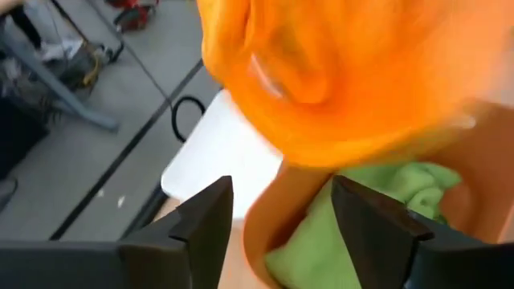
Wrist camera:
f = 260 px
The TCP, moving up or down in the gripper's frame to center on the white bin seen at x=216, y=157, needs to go 80 millimeters down.
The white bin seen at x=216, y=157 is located 260 millimeters from the end effector's fingertips.
